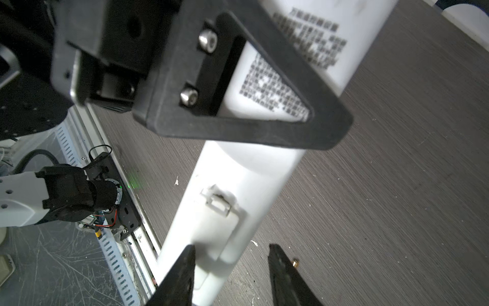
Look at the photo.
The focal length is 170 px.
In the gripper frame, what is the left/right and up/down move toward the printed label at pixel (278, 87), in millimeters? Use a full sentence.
The in-plane displacement from the gripper axis to the printed label at pixel (278, 87) amounts to 21 millimeters to the right and 79 millimeters up.
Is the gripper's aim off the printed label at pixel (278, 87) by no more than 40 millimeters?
No
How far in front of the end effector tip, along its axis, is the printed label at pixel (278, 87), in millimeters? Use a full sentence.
Projected onto the approach axis, the distance from the fingertips to the printed label at pixel (278, 87) comes to 18 millimeters.
